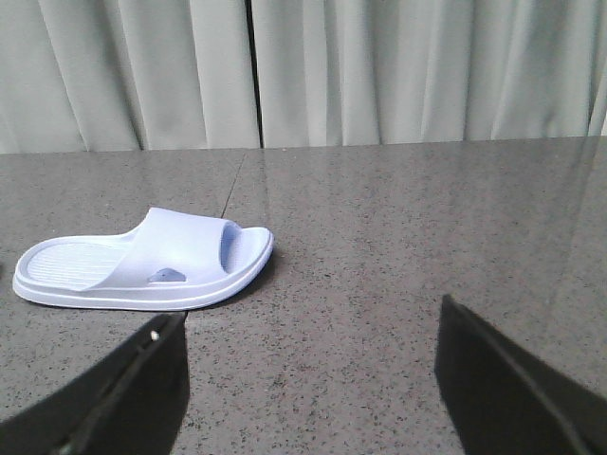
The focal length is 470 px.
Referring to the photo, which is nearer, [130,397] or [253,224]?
[130,397]

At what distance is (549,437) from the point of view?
0.217ft

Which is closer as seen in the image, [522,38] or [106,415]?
[106,415]

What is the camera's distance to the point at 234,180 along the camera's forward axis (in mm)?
658

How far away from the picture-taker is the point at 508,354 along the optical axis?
87 millimetres

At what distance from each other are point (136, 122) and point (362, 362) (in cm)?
58.0

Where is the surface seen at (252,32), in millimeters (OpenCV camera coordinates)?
(-71, -271, 691)

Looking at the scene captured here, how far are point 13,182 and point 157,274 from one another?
0.410 meters

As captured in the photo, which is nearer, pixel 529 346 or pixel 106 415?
pixel 106 415

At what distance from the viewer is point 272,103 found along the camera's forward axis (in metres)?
0.729

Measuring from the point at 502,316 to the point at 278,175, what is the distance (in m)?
0.368

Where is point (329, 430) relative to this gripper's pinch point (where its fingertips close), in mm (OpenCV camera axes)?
(15, 105, 185)

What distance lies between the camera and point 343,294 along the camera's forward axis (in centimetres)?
42.3

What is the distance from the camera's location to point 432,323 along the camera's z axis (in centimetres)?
38.4

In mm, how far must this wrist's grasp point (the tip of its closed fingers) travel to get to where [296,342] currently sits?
264

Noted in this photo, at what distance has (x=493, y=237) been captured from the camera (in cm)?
49.6

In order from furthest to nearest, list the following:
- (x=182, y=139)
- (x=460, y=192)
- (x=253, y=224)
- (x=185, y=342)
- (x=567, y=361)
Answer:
(x=182, y=139) > (x=460, y=192) > (x=253, y=224) > (x=567, y=361) > (x=185, y=342)

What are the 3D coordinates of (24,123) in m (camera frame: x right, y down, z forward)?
(-0.442, -0.149, 0.753)

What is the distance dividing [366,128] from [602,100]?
36.2 centimetres

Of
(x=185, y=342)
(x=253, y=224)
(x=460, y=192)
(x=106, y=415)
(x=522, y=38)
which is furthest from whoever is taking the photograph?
(x=522, y=38)

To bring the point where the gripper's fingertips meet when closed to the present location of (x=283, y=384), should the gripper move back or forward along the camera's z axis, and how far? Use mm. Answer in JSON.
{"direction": "forward", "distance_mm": 219}

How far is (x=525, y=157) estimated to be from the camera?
68.4 centimetres

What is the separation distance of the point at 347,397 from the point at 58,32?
644 millimetres

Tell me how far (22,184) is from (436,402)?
629 millimetres

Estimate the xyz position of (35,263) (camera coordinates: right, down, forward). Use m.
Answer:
(-0.248, 0.043, 0.442)

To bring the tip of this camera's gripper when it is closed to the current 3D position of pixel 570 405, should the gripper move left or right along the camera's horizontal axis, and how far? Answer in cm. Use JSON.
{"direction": "right", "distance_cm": 3.8}

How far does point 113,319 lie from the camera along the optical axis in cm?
40.7
